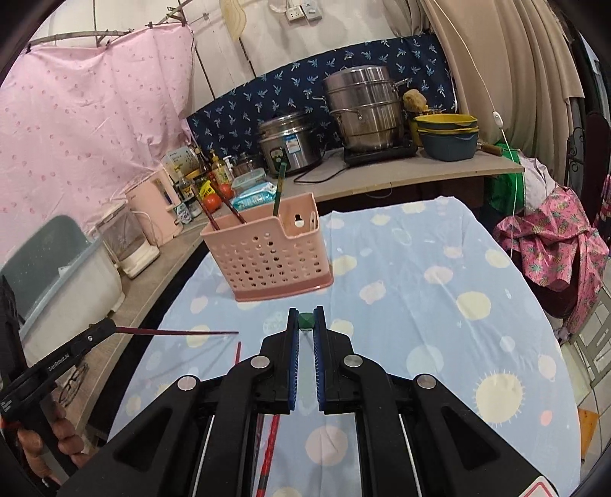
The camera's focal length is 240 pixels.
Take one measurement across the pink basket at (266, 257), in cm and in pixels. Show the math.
Physical size ≈ 15.6 cm
Edge pixels: (255, 207), (278, 297)
Size in pixels = √((278 − 255)² + (297 − 207)²) = 93 px
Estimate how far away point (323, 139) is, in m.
1.130
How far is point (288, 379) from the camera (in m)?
0.070
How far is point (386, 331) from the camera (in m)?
0.283
